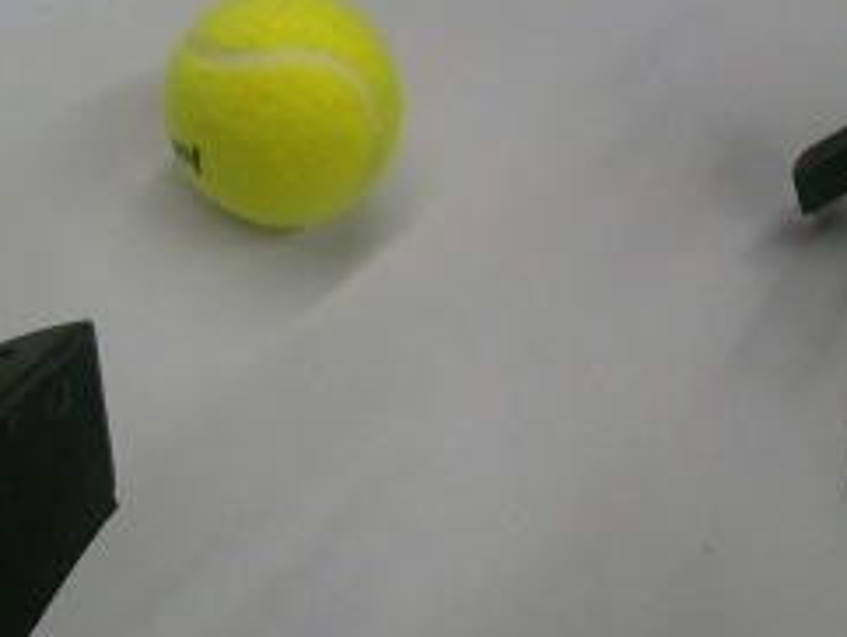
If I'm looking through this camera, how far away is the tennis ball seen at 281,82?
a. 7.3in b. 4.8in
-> a.
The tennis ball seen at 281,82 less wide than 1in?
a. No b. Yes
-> a.
